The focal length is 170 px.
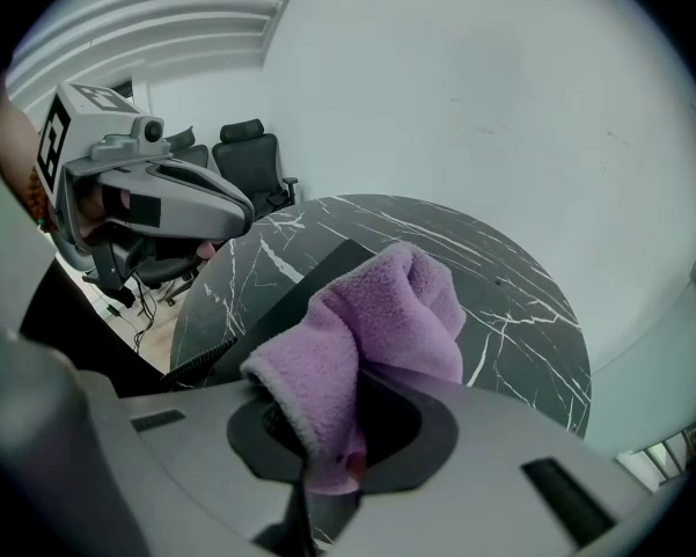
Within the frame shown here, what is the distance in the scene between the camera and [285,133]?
1053 mm

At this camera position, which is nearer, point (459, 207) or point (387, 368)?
point (387, 368)

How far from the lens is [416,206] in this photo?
20.73 inches

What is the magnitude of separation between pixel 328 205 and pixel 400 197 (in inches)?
10.65

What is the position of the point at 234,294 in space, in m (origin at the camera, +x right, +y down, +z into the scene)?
(-0.177, 0.026, 0.245)

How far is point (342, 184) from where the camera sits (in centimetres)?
90.1

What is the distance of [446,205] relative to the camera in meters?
0.563

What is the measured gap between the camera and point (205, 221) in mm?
85

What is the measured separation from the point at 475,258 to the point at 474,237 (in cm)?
11.0

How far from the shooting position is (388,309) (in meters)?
0.089

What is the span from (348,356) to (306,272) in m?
0.216

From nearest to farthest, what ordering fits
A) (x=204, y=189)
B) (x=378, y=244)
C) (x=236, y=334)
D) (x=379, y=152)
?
1. (x=204, y=189)
2. (x=236, y=334)
3. (x=378, y=244)
4. (x=379, y=152)

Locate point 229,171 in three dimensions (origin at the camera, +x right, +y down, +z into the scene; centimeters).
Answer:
(-92.3, -83.6, 108.9)

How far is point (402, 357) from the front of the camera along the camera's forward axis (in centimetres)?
8.9

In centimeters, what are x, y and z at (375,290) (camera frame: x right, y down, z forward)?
(1.5, 0.6, 9.1)

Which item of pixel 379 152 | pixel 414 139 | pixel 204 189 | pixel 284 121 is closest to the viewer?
pixel 204 189

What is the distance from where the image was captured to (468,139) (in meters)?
0.405

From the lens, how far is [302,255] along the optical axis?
1.052 ft

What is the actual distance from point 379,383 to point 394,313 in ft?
0.117

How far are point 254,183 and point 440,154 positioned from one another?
4.302 ft

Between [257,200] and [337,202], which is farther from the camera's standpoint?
[257,200]

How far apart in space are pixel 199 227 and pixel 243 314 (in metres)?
0.168

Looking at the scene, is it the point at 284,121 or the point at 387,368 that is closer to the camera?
the point at 387,368
